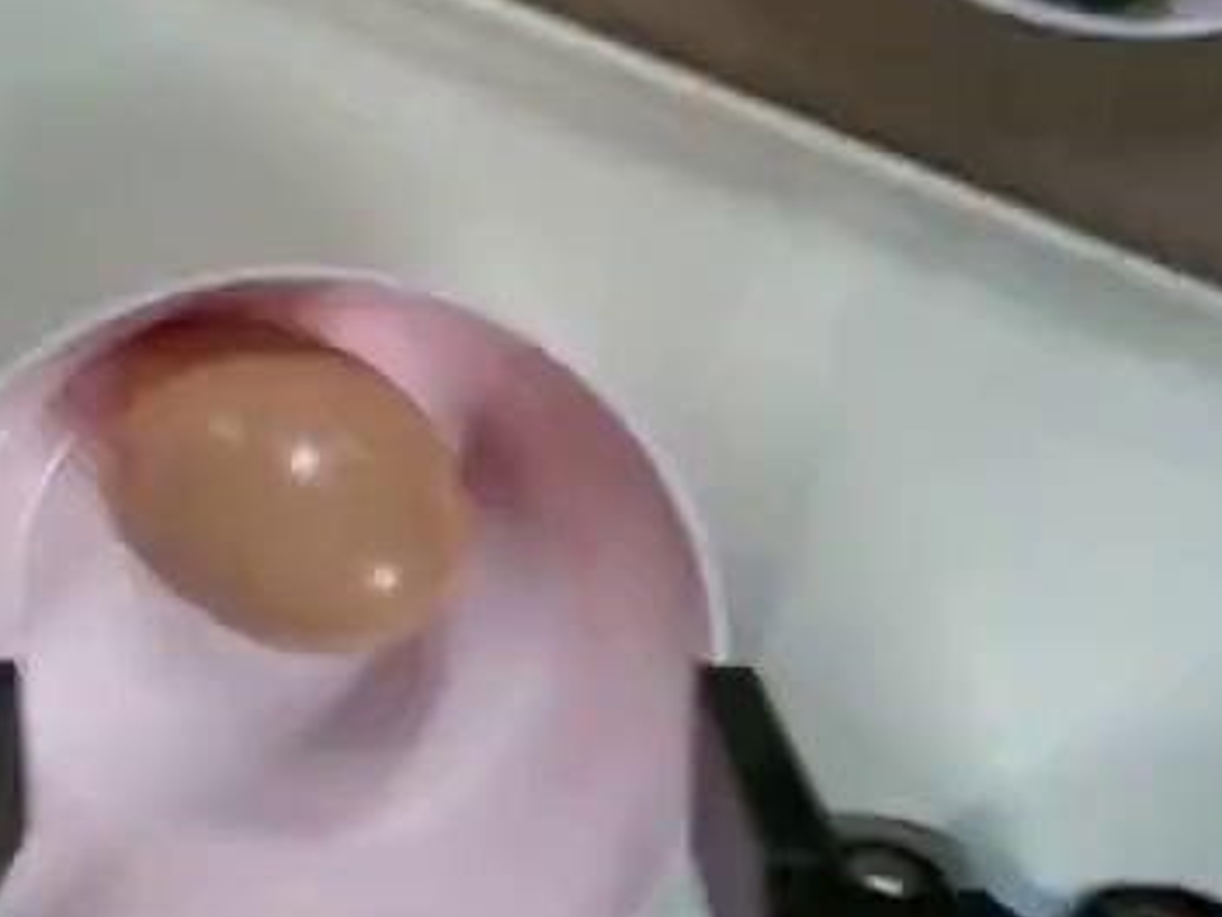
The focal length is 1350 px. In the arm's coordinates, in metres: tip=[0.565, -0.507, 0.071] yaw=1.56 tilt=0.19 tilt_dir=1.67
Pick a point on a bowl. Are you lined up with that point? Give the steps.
Bowl: pixel (310, 873)
Spot straight below the gripper: (349, 662)
Offset right in the image: about -0.003 m
Offset up in the image: about -0.048 m
Image right, in the arm's axes = (cos(yaw), sin(yaw)) = (cos(1.56), sin(1.56)) = (0.011, 1.000)
Image up, in the arm's axes = (-sin(yaw), cos(yaw)) = (-1.000, 0.011)
Move = offset right * image right + offset up * image up = -0.003 * (0.011, 1.000) + (-0.048) * (-1.000, 0.011) = (0.048, -0.004) m
Target = tip + move = (0.565, -0.507) + (0.048, -0.004) = (0.613, -0.511) m
Distance to move = sqrt(0.048^2 + (-0.004)^2) = 0.048 m
Lined up (within 0.02 m)? 0.048 >= 0.02, so no
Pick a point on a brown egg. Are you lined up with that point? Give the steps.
Brown egg: pixel (279, 481)
Spot straight below the gripper: (349, 662)
Offset right in the image: about -0.009 m
Offset up in the image: about 0.024 m
Image right, in the arm's axes = (cos(yaw), sin(yaw)) = (cos(1.56), sin(1.56)) = (0.011, 1.000)
Image up, in the arm's axes = (-sin(yaw), cos(yaw)) = (-1.000, 0.011)
Move = offset right * image right + offset up * image up = -0.009 * (0.011, 1.000) + 0.024 * (-1.000, 0.011) = (-0.024, -0.009) m
Target = tip + move = (0.565, -0.507) + (-0.024, -0.009) = (0.541, -0.516) m
Distance to move = sqrt((-0.024)^2 + (-0.009)^2) = 0.026 m
Lined up (within 0.02 m)? 0.026 >= 0.02, so no
